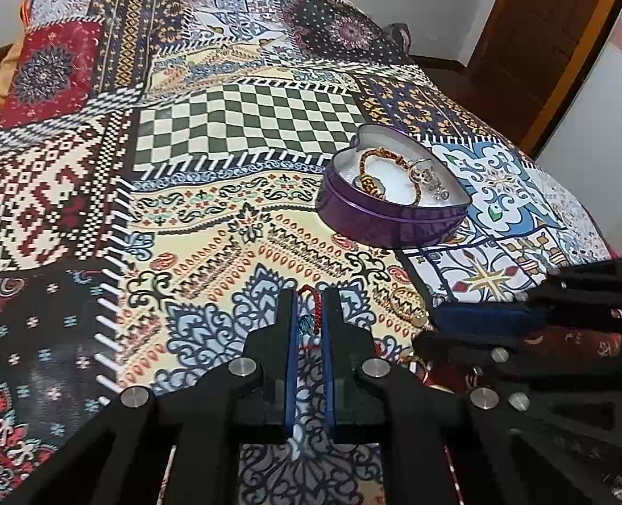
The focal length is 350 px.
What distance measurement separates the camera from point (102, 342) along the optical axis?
0.457 feet

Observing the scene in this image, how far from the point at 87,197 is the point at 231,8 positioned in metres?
0.603

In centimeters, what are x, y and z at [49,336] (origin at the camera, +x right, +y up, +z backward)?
(-12.4, -4.4, -13.0)

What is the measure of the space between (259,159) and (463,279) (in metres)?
0.160

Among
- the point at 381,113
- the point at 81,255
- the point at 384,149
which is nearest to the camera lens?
the point at 81,255

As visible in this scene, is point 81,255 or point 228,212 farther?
point 228,212

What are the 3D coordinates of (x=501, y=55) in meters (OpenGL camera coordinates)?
(1.156, 1.147, -1.620)

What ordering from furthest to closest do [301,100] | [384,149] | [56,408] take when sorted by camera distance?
[301,100] → [384,149] → [56,408]

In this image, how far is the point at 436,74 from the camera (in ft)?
6.197

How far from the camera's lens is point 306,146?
0.267 metres

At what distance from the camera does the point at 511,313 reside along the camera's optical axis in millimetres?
148

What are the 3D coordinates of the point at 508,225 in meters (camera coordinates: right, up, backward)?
(0.165, 0.018, -0.259)

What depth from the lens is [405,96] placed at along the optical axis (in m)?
0.372

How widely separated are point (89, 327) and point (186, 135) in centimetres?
16.2

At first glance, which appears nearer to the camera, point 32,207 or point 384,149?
point 32,207

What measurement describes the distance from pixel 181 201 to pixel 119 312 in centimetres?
9.1

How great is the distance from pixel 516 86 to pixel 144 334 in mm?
2148

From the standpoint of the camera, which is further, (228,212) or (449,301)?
(228,212)

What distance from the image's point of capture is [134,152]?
232mm

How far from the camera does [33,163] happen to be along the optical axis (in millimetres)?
192

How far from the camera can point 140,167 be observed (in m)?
0.225

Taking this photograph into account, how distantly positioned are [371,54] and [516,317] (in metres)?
0.622

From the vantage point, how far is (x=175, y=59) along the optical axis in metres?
0.439
